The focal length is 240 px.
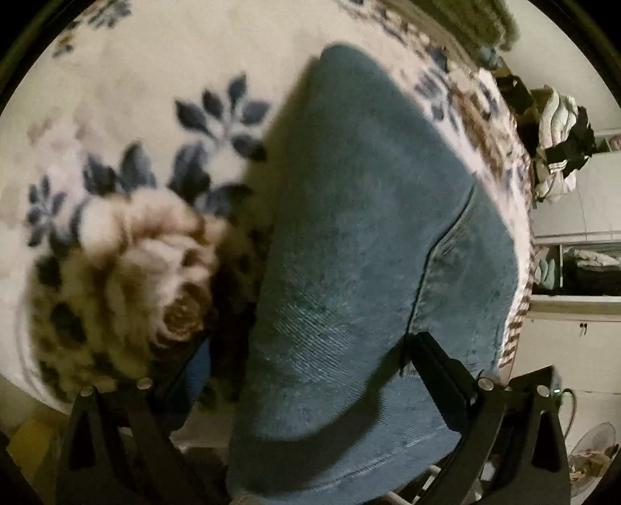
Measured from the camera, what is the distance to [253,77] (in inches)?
3.12

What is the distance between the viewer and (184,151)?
0.254 feet

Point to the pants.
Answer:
(349,233)

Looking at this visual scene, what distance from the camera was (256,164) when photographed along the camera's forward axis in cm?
9.1

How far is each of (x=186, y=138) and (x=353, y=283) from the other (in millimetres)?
87

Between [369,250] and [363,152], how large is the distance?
0.04 meters

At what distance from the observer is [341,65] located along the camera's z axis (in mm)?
81

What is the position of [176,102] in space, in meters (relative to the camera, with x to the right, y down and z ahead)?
(-0.056, -0.067, 0.069)

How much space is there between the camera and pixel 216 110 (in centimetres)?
7.8

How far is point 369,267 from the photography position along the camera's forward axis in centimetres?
8.4

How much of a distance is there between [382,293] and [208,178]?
83 millimetres

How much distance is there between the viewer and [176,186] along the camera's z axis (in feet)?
0.26

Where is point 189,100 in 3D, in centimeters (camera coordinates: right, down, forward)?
(-5.1, -6.8, 7.1)

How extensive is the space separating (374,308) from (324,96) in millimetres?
89

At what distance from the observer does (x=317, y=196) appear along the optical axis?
0.264 feet

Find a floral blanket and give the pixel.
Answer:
(128,187)
